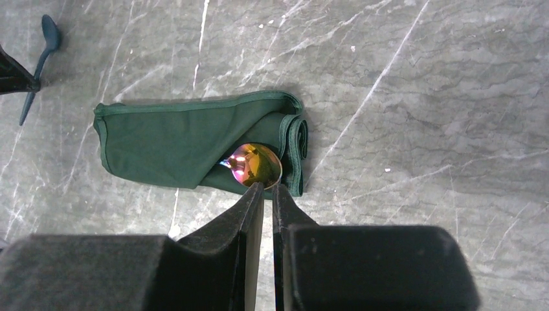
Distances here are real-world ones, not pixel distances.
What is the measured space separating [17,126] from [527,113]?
62.7 centimetres

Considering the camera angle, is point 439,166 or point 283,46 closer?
point 439,166

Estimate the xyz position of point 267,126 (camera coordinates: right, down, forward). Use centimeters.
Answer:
(-1.0, -2.4, 24.4)

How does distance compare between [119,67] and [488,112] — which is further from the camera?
[119,67]

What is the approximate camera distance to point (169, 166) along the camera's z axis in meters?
0.297

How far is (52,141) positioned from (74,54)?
0.423 ft

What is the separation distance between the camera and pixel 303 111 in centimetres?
26.0

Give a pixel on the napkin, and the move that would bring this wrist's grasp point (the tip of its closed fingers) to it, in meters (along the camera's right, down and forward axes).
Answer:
(175, 143), offset (-0.102, -0.030, 0.142)

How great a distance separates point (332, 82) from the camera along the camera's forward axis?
0.250 meters

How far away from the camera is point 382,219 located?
23.8 centimetres

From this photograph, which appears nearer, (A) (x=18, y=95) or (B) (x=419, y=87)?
(B) (x=419, y=87)

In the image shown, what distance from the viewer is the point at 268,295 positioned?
0.280 meters

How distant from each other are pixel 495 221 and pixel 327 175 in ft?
0.430

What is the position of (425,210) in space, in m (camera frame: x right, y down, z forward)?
(0.118, 0.046, 0.226)

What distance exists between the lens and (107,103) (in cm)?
35.6

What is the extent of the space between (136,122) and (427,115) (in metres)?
0.282

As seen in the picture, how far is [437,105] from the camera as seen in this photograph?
22.0 centimetres

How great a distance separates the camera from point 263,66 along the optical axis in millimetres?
274
